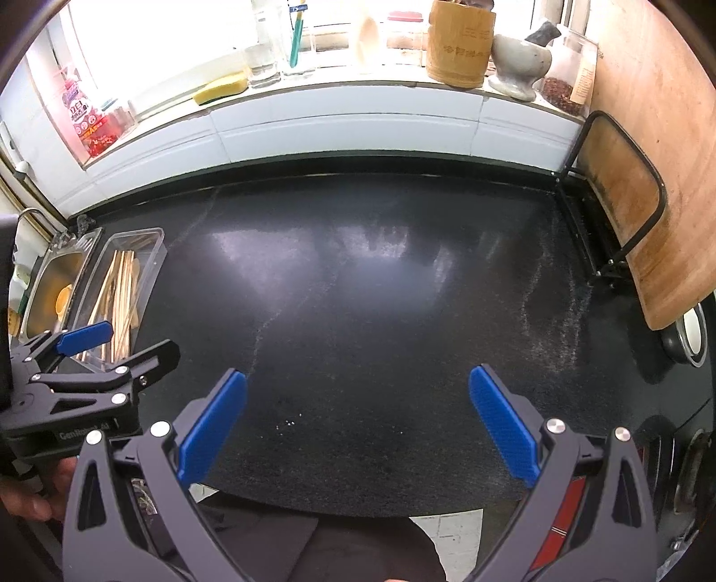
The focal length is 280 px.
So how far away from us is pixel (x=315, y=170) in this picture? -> 18.3 inches.
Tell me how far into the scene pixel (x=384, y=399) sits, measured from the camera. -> Roughly 11.7 inches from the viewpoint.
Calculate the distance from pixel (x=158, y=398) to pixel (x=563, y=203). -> Somewhere around 30.5 inches.
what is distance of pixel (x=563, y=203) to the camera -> 15.9 inches.
